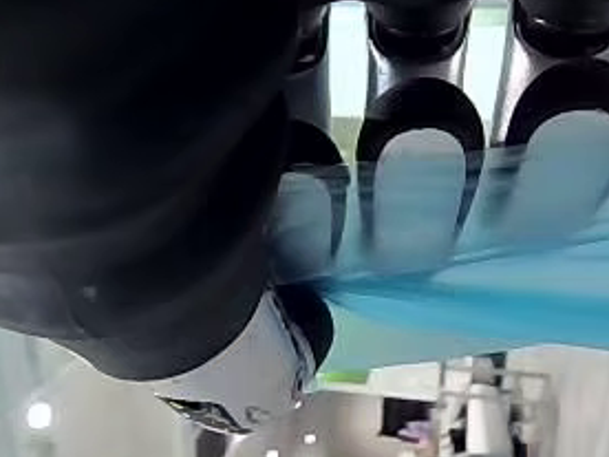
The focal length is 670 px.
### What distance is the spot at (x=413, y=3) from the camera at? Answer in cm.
9.5 centimetres

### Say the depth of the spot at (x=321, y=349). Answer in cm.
12.6 centimetres

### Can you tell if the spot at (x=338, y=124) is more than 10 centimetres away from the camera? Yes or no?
yes

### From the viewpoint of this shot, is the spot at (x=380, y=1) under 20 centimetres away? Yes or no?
yes

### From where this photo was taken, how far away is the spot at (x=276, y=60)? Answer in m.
0.070 metres

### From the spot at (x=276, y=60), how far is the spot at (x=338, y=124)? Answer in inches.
2.9 inches

